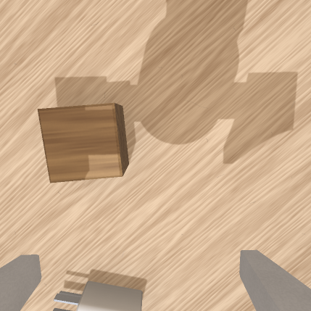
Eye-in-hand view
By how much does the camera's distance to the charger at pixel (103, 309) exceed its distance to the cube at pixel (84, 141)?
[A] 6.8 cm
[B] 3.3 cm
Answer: B
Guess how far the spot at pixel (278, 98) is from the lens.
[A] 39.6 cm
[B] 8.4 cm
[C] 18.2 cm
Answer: C
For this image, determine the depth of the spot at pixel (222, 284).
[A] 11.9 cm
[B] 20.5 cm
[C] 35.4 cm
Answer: B
